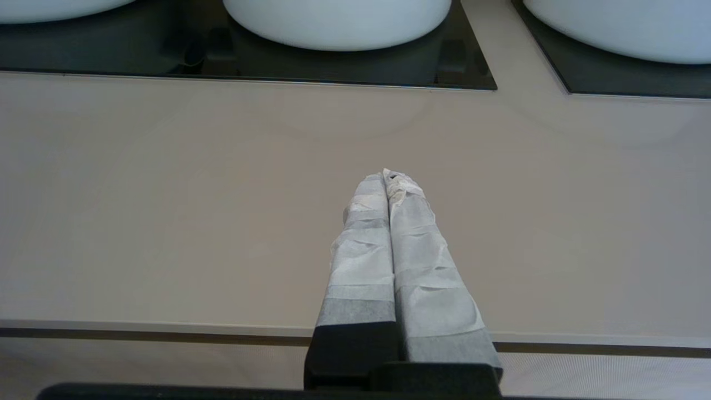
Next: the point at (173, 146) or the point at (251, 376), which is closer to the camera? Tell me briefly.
The point at (251, 376) is closer to the camera.
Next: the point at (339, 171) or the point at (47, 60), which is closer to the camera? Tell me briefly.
The point at (339, 171) is closer to the camera.
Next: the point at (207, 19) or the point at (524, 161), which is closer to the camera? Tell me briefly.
The point at (524, 161) is closer to the camera.
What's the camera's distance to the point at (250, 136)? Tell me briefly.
It's 330 mm away.
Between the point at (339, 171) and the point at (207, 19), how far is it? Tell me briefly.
Around 314 mm.
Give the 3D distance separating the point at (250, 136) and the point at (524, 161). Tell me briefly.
252 mm
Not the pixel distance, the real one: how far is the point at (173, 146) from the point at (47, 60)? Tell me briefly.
Roughly 224 mm in a straight line.
